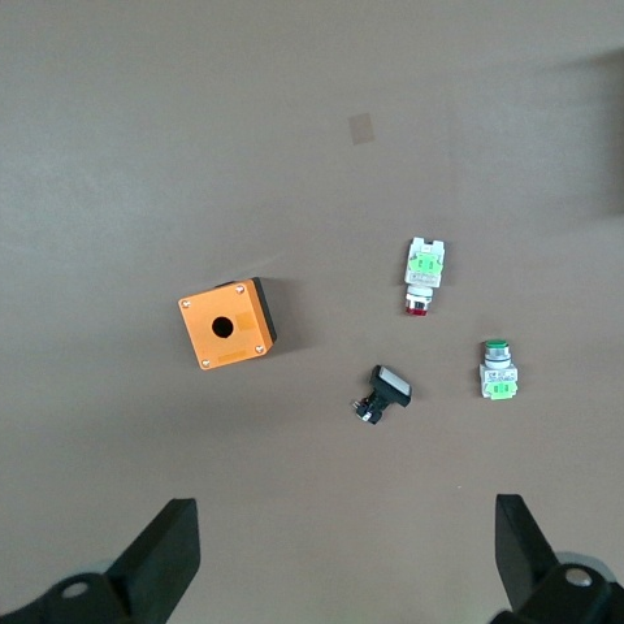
the orange box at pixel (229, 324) lateral side vs the fingertips ... Left
the orange box vertical displacement from fingertip boresight, wrist camera ... Up: 24 millimeters
the orange box axial distance ahead of gripper ... 354 millimeters
